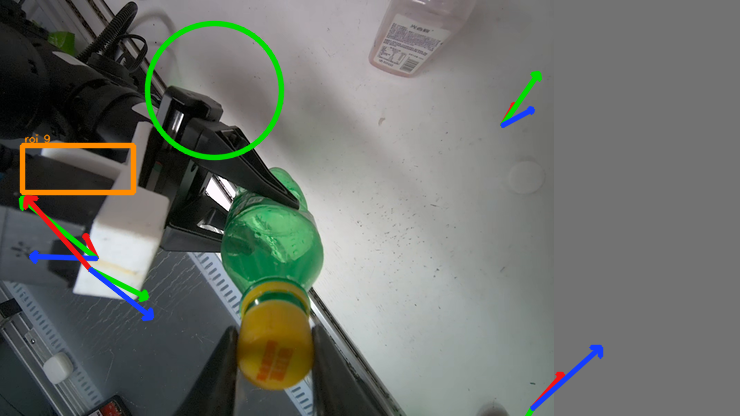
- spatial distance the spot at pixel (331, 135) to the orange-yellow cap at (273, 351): 30.3 cm.
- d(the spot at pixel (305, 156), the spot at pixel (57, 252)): 30.7 cm.
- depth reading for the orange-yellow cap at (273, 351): 8.0 cm.
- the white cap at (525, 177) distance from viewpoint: 30.3 cm.
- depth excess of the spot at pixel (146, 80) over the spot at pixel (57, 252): 29.6 cm.
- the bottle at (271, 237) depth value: 12.9 cm.
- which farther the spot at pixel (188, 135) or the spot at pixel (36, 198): The spot at pixel (188, 135).
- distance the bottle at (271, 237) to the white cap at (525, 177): 37.1 cm.
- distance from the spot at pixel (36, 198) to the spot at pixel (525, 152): 45.8 cm.
